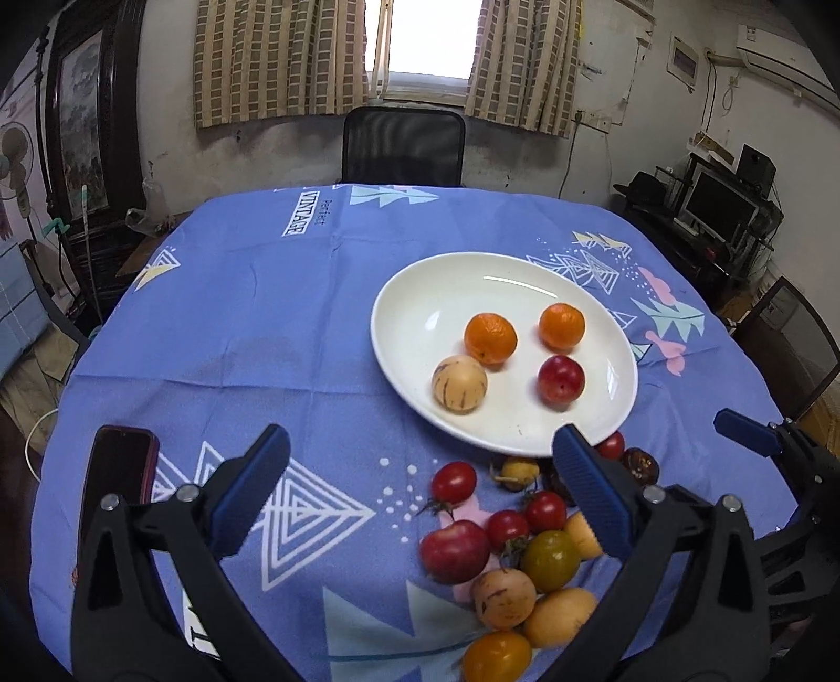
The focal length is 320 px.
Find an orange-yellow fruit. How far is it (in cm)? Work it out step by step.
Pixel: (491, 339)
Endpoints: (468, 323), (512, 354)
Span in the image = sqrt((512 - 468)^2 + (354 - 323)^2) = 54 px
True span: about 4.5 cm
Distance from the camera = focal length * true span / span in the image = 320 * 4.5 / 54 = 26.7 cm
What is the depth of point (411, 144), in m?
0.987
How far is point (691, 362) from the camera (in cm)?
31.2
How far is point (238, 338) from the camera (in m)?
0.270
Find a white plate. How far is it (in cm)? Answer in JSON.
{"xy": [424, 309], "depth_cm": 32.5}
